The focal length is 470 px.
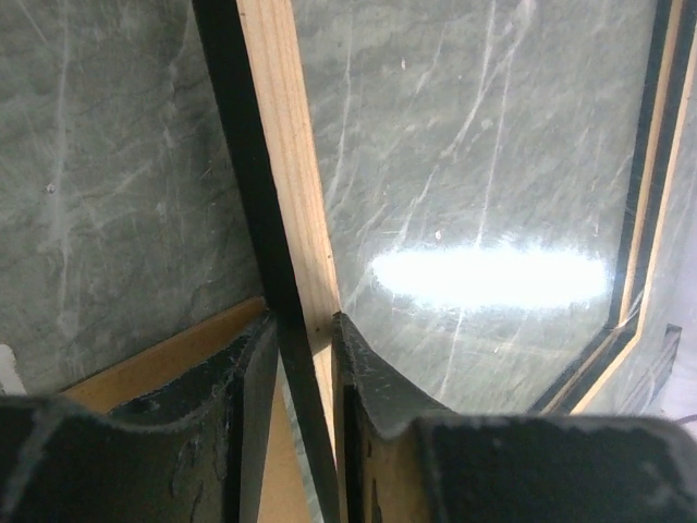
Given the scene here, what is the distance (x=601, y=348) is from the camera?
0.41 meters

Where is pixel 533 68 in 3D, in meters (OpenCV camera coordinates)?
(0.087, -0.092, 0.228)

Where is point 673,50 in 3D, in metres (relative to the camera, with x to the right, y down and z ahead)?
(0.218, -0.141, 0.326)

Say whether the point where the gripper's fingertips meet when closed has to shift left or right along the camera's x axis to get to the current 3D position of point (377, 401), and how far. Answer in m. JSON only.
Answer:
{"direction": "right", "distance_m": 0.020}

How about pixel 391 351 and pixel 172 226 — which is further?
pixel 391 351

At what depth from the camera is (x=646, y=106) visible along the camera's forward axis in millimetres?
338

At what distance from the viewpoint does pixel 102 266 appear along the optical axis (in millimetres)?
116

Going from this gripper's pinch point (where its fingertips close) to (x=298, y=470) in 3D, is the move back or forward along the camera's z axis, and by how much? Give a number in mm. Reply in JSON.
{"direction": "forward", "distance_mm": 37}

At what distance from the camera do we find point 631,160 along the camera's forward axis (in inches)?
13.93

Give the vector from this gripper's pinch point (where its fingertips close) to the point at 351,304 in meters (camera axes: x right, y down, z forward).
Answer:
(0.016, -0.002, 0.036)

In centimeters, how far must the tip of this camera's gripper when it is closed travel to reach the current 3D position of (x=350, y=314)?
4.0

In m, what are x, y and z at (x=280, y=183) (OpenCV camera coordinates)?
(-0.019, -0.021, 0.126)

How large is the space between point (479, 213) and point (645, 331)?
0.42m

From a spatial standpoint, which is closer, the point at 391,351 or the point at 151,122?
the point at 151,122

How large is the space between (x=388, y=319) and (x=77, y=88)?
144mm

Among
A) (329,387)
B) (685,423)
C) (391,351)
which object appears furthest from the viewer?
(685,423)

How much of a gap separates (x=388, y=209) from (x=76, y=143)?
0.368 feet

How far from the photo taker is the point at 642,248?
1.325ft

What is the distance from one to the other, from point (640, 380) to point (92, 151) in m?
0.65

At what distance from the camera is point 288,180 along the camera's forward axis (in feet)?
0.42

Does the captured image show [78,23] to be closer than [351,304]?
Yes

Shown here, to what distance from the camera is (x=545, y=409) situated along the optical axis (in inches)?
14.07

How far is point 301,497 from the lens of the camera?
0.628 ft

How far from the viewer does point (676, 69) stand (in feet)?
1.10

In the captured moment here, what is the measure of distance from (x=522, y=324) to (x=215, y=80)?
0.24m

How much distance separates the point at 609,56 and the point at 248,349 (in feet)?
0.93

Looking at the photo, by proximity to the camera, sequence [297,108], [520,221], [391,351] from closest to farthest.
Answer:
[297,108]
[391,351]
[520,221]
